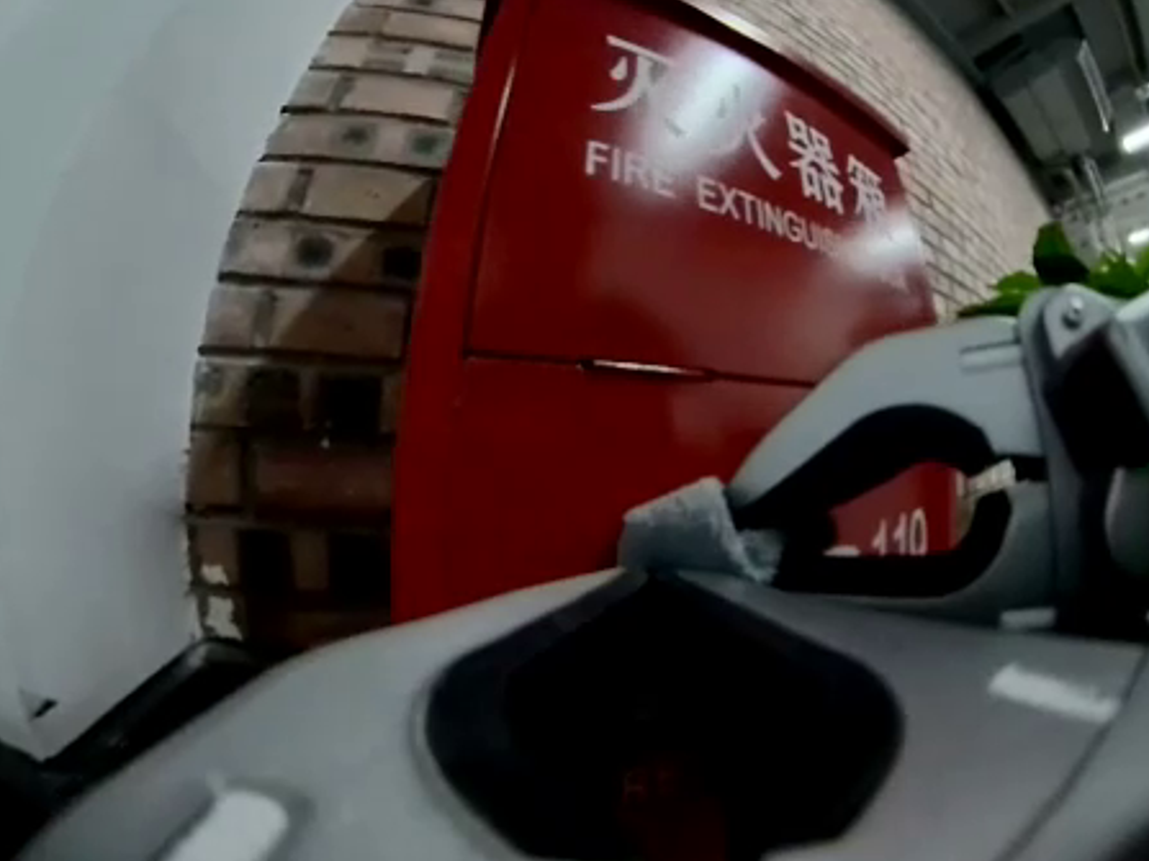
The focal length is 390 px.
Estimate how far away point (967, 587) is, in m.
0.070
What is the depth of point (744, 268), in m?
0.168
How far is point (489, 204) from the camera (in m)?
0.124
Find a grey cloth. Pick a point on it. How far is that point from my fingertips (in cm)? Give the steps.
Where the fingertips would meet: pixel (659, 557), depth ~ 11.0 cm
Grey cloth: pixel (687, 523), depth ~ 10.2 cm
Ahead = object depth - fingertip depth = 10.2 - 11.0 = -0.8 cm
Right of the fingertips ~ 0.7 cm
Down from the fingertips ~ -1.4 cm
Straight-line distance = sqrt(ahead**2 + right**2 + down**2) = sqrt((-0.8)**2 + 0.7**2 + (-1.4)**2) = 1.8 cm
